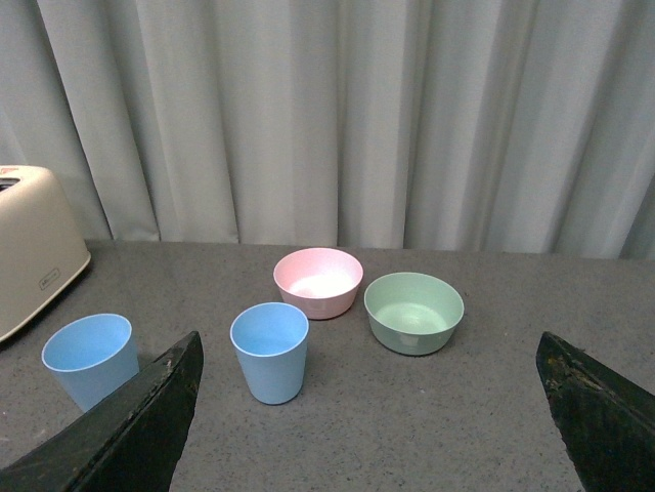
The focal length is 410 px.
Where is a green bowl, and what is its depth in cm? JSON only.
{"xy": [415, 310], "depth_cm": 54.7}
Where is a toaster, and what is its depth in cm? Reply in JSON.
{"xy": [44, 253], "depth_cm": 54.3}
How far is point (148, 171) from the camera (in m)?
0.670
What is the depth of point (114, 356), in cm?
37.0
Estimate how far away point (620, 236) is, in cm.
65.9
